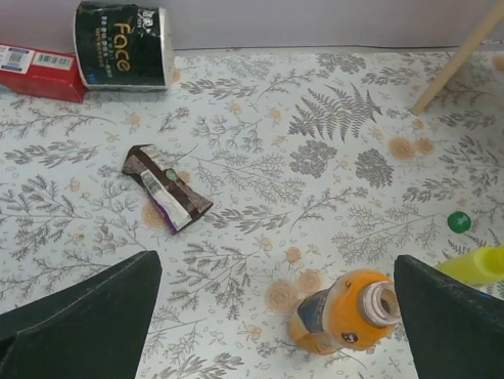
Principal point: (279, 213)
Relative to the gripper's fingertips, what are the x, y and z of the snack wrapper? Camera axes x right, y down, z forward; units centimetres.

(-13.4, -4.8, 33.4)

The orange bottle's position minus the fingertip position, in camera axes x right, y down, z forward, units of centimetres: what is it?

(5.2, 5.7, 16.0)

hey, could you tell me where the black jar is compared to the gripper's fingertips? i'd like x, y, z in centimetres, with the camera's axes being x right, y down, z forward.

(-18.6, -21.5, 32.1)

